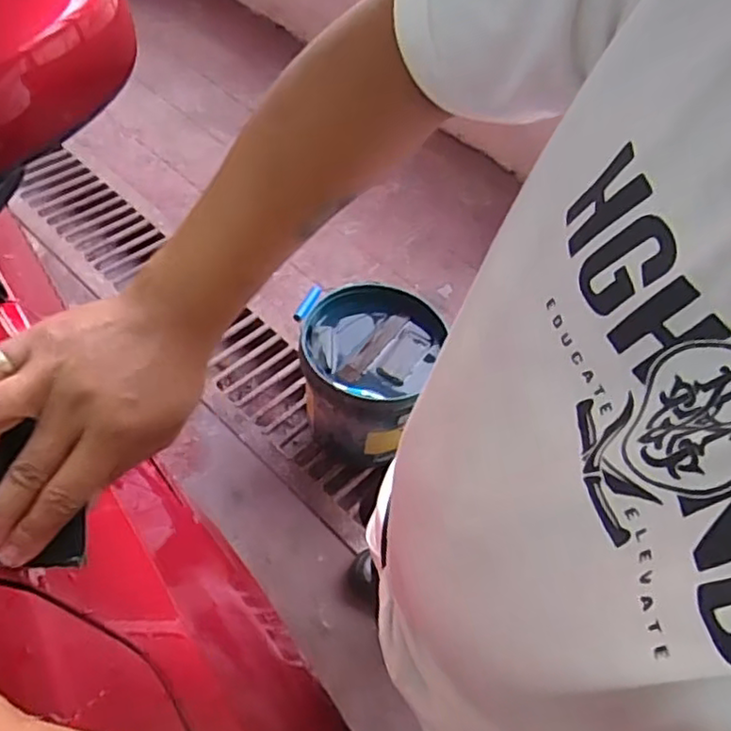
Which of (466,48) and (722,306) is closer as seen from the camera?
(722,306)

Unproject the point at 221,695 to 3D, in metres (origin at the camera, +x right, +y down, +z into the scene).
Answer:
(-0.096, 0.220, 0.433)

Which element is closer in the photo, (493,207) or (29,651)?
(29,651)

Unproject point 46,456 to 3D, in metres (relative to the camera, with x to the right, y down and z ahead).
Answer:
(-0.174, 0.050, 0.356)

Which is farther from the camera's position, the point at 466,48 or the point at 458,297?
the point at 458,297

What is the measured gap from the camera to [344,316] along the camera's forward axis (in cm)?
146.2

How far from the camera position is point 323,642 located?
4.343ft

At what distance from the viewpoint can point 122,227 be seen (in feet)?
6.472

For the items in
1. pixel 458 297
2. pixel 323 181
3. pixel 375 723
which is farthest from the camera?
pixel 458 297

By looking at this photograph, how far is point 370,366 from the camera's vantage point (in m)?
1.381

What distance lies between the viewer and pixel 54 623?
0.355 meters

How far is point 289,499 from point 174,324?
44.28 inches

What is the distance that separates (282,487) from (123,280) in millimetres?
803

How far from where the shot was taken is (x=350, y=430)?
139.3cm

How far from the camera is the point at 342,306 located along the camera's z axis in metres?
1.453

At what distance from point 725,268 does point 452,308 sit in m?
1.671

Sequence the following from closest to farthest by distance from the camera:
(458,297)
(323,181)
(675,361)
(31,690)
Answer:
(675,361) < (31,690) < (323,181) < (458,297)

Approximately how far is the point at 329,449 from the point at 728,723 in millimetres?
1340

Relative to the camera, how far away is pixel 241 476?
1488mm

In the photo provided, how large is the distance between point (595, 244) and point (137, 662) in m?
0.347

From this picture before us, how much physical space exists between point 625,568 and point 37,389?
0.305 meters

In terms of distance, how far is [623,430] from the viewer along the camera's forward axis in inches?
10.55

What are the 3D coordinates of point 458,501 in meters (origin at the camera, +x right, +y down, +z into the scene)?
(0.050, 0.074, 0.353)
